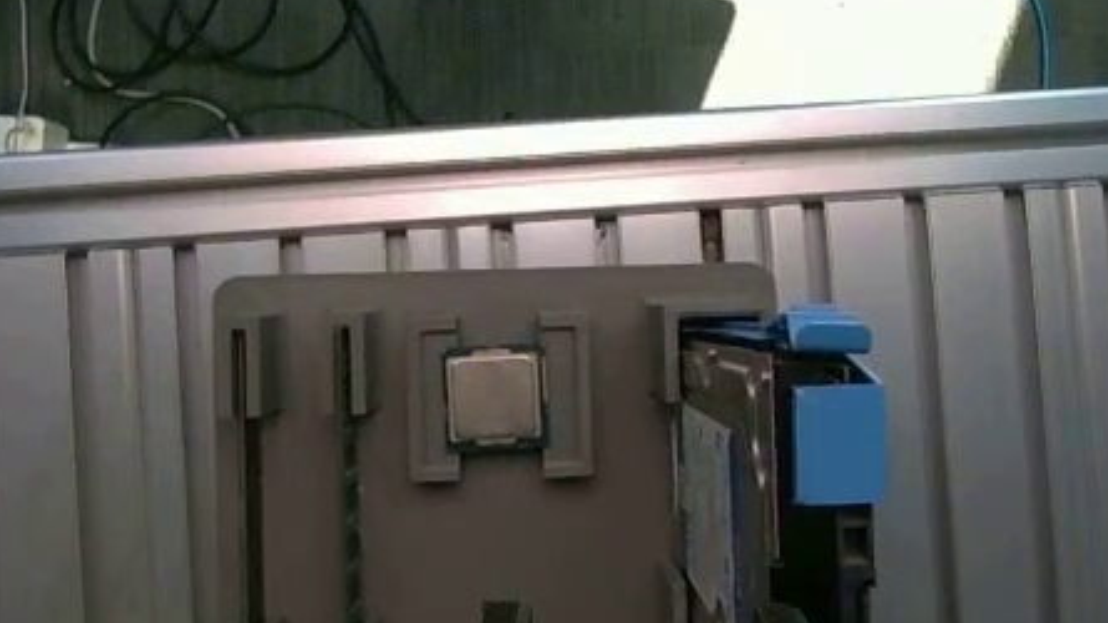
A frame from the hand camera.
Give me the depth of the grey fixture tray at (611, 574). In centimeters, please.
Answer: Approximately 36.0 cm.
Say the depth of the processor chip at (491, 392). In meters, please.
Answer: 0.351 m.
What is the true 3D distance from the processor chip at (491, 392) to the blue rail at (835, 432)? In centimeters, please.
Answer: I'd say 16.2 cm.
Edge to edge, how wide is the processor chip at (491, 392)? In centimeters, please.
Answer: Approximately 3.4 cm.
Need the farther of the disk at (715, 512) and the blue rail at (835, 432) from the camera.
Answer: It's the disk.
